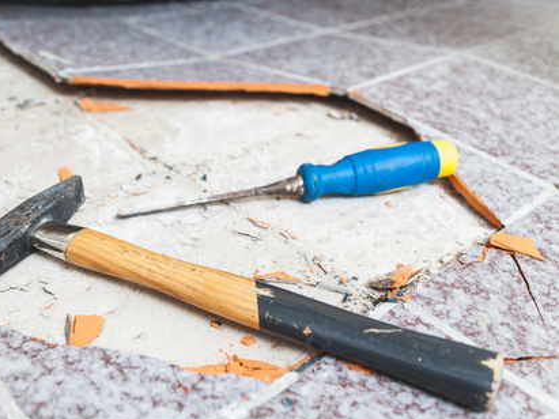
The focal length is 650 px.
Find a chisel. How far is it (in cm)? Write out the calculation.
Location: (348, 176)
Endpoints: (117, 214), (454, 157)
Size in the image = sqrt((454 - 117)^2 + (214 - 157)^2) = 342 px
Actual size ≈ 21.7 cm
Distance = focal length * actual size / size in the image = 650 * 21.7 / 342 = 41.2 cm
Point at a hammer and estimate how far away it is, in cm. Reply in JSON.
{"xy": [234, 298], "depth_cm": 32.6}
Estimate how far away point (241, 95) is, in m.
0.56
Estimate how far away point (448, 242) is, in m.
0.40
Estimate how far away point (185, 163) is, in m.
0.46
